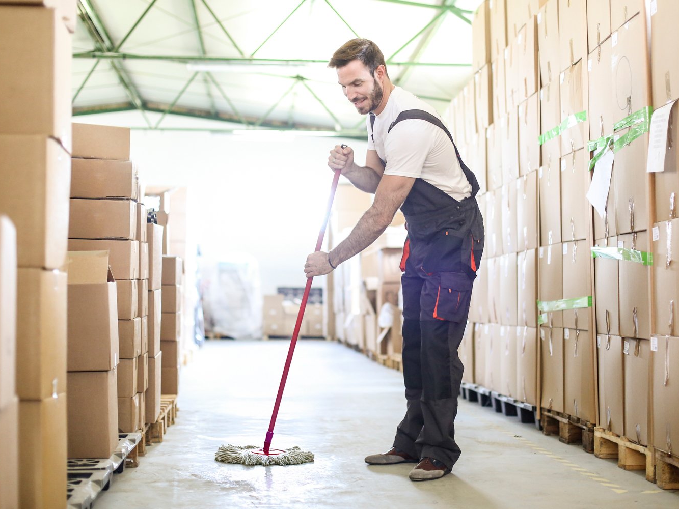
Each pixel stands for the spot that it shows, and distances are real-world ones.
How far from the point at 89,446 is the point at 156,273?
1379mm

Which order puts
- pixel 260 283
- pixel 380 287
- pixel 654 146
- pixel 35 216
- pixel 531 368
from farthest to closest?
1. pixel 260 283
2. pixel 380 287
3. pixel 531 368
4. pixel 654 146
5. pixel 35 216

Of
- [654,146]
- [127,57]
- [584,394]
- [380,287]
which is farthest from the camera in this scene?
[127,57]

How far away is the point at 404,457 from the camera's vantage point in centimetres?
351

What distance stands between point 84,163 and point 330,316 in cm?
1253

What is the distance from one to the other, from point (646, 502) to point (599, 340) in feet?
3.34

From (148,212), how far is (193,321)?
6211 millimetres

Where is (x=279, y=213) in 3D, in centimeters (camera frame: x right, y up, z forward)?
(-145, 100, 1784)

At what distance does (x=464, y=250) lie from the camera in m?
3.26

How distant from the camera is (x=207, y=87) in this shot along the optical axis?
15.5 meters

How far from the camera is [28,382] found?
191 centimetres

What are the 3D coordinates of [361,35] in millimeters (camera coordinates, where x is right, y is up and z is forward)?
(335, 3273, 11012)

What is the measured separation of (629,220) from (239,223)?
14944 millimetres

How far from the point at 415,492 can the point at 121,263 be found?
1.64m

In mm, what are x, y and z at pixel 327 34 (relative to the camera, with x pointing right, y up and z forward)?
(-183, 3309, 11090)

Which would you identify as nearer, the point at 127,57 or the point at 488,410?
the point at 488,410

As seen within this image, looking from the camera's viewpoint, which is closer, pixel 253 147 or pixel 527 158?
pixel 527 158

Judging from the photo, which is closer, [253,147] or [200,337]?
[200,337]

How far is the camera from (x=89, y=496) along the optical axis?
240 cm

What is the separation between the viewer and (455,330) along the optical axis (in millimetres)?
3274

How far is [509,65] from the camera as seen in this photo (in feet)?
16.2

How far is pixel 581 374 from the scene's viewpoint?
3.78m

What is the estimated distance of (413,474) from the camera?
3130 millimetres
